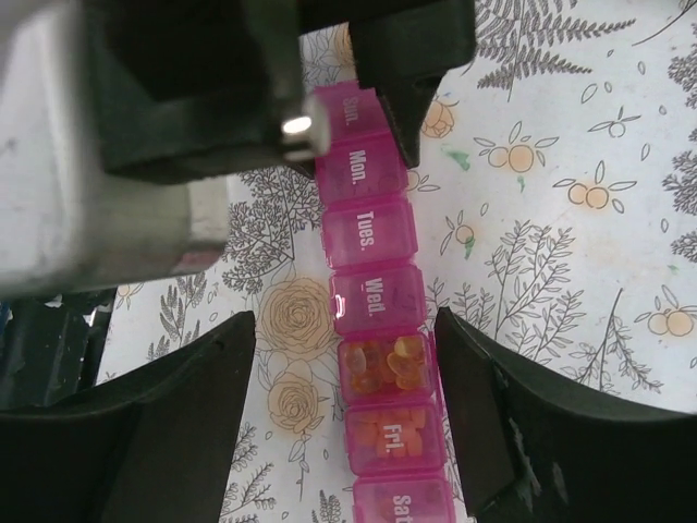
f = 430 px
Question: Give me the range from the camera to pixel <650, 380>.
a) 121 millimeters
b) 174 millimeters
Answer: b) 174 millimeters

Question: Tell me the distance between pixel <650, 380> and pixel <408, 40>.
a) 537 millimeters
b) 172 millimeters
c) 304 millimeters
Answer: b) 172 millimeters

Question: Pixel <356, 490> and pixel <408, 40>: which is further from the camera?
a) pixel <356, 490>
b) pixel <408, 40>
Answer: a) pixel <356, 490>

